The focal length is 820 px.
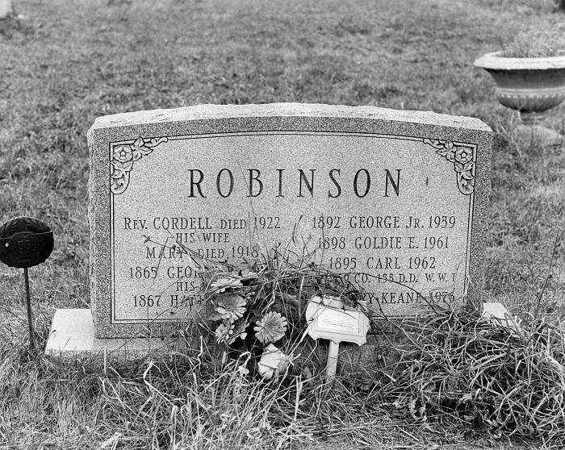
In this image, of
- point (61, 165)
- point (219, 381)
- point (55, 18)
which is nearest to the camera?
point (219, 381)

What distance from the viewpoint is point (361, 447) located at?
3566 millimetres

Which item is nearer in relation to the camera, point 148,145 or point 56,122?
point 148,145

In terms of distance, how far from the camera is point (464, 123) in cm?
412

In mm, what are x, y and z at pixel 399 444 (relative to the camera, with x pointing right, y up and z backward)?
(509, -961, -3590)

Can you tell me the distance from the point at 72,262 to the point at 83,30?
5650 mm

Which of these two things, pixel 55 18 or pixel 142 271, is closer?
pixel 142 271

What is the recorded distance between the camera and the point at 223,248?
4078 mm

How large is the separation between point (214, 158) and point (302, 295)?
788 mm

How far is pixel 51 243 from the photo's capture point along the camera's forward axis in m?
4.02

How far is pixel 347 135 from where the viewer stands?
4020mm

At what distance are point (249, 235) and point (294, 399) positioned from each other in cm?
84

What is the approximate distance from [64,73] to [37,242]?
5068mm

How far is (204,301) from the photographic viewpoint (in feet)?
12.8

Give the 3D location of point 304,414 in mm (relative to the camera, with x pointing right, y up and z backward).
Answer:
(100, -859, -3713)

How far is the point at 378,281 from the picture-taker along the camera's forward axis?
13.7 ft

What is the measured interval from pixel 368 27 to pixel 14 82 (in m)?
4.66

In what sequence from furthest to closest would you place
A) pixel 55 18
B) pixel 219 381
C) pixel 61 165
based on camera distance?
pixel 55 18, pixel 61 165, pixel 219 381

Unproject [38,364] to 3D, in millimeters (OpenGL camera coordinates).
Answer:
(-1164, -664, -3918)

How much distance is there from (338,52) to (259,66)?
125 centimetres

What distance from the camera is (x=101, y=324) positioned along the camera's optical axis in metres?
4.11

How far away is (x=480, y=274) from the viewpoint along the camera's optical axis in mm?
4262

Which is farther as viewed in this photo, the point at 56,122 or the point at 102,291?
the point at 56,122
